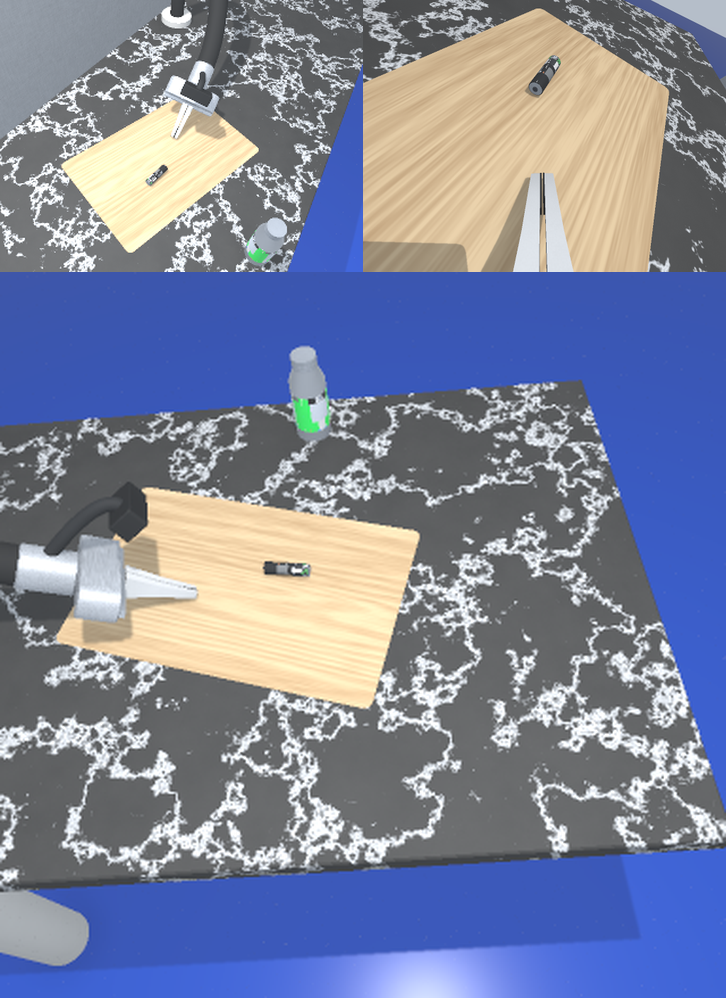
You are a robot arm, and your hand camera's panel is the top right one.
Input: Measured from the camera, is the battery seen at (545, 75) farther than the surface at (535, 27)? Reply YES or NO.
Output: NO
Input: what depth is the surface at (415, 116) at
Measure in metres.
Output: 0.103 metres
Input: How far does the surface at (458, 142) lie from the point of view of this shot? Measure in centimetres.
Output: 10.3 centimetres
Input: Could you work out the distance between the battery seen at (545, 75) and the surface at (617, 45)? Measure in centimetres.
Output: 18.0 centimetres
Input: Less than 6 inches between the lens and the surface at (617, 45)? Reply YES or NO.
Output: NO
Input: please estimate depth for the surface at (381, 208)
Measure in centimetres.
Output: 7.7 centimetres
